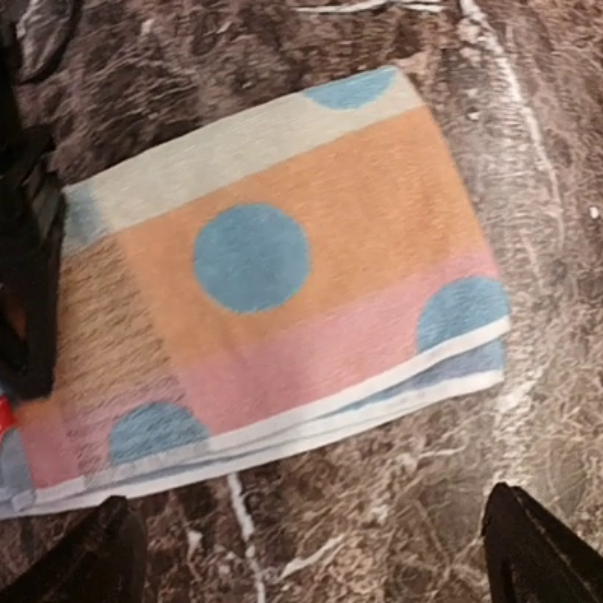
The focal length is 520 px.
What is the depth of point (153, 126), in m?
0.23
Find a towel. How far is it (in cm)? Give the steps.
Position in the image: (281, 284)
Endpoints: (159, 145), (264, 461)
Size in pixels = √((264 - 159)² + (461 - 145)²) = 333 px
Physical size ≈ 14.4 cm
Depth = focal length × physical size / size in pixels = 520 × 14.4 / 333 = 22.5 cm
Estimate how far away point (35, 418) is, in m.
0.21
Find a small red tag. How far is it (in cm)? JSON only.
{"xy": [2, 420], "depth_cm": 19.3}
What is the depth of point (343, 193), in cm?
21.6
